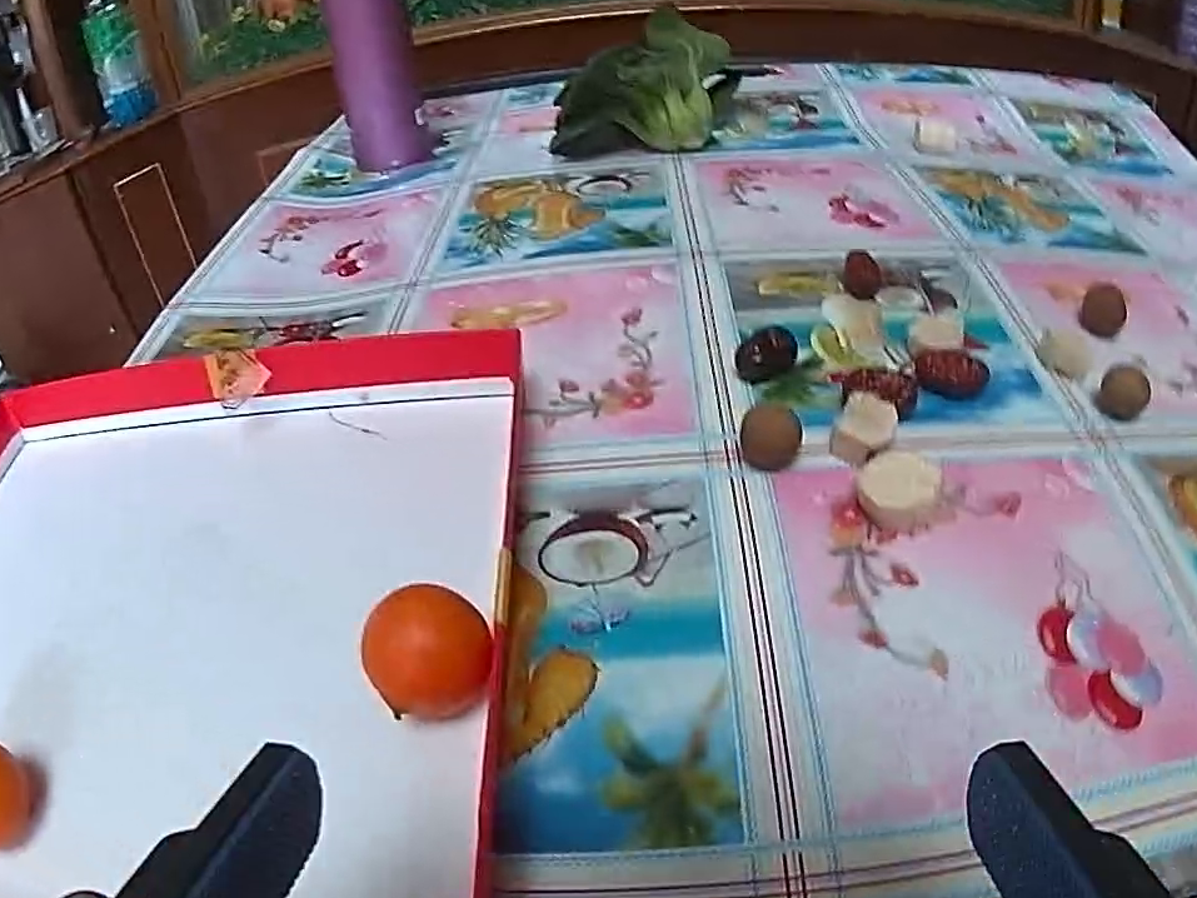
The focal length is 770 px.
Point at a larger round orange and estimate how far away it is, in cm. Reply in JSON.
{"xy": [425, 652], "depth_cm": 17.6}
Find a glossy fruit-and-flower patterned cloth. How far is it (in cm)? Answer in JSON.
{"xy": [963, 610], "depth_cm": 21.0}
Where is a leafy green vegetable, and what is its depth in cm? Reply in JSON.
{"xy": [651, 85], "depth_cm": 42.9}
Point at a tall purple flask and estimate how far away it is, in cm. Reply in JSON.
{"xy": [372, 35], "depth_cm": 43.7}
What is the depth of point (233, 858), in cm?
7.7
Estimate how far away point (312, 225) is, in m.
0.44
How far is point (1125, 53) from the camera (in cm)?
107.2
